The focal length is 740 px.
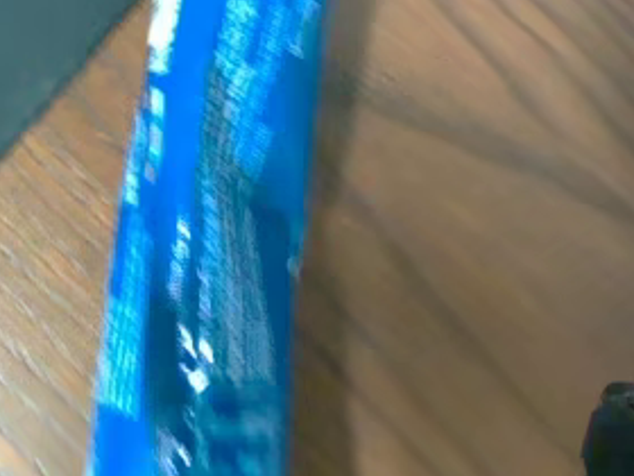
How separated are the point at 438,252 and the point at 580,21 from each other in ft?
0.28

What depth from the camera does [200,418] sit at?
0.507ft

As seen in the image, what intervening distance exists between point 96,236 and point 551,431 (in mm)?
133

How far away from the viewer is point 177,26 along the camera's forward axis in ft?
0.54

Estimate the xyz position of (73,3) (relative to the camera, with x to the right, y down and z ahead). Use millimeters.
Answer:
(-68, -66, 195)

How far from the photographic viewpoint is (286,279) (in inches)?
6.98

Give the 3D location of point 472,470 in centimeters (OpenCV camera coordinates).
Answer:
(4.0, 6.0, 20.5)

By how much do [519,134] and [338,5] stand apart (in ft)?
0.21

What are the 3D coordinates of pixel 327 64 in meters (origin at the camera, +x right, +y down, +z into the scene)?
(0.003, -0.050, 0.209)

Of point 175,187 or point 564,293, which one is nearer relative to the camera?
point 175,187

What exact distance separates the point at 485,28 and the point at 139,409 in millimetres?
146

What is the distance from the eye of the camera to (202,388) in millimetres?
155

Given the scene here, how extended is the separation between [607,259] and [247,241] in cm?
11.0

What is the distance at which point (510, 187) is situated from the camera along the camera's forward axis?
0.22 meters

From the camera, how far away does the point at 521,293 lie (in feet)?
0.70

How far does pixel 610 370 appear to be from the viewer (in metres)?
0.21

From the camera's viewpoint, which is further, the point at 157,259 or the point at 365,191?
the point at 365,191

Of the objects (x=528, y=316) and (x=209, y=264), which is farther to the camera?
(x=528, y=316)

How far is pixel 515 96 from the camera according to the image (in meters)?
0.22

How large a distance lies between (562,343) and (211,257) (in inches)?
4.27

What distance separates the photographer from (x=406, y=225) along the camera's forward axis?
209 millimetres
